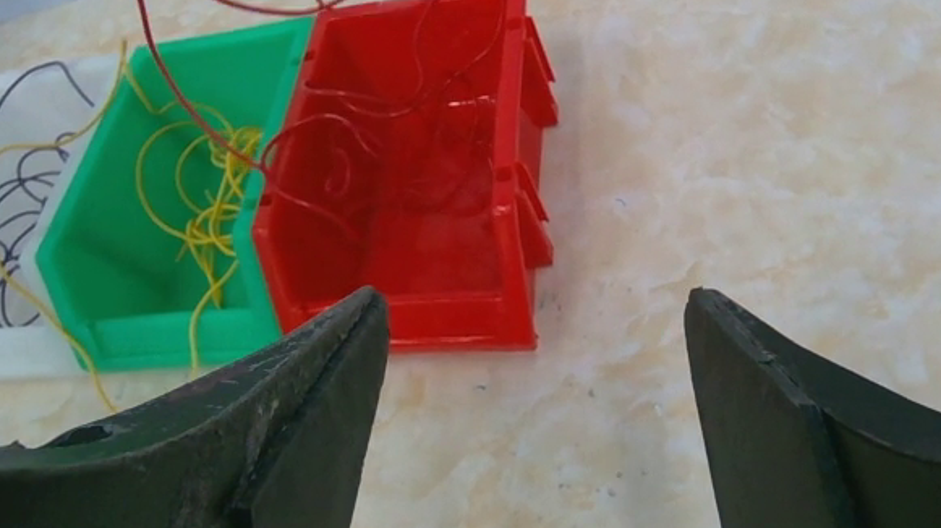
- Quick check: is the hand left or right of the red bin located at (421, 110) in the frame?
[A] right [B] left
- [A] right
- If the gripper travels 9 cm the way it's pointing, do its fingertips stop short of the point level with the red bin located at (421, 110)?
[A] No [B] Yes
- [B] Yes
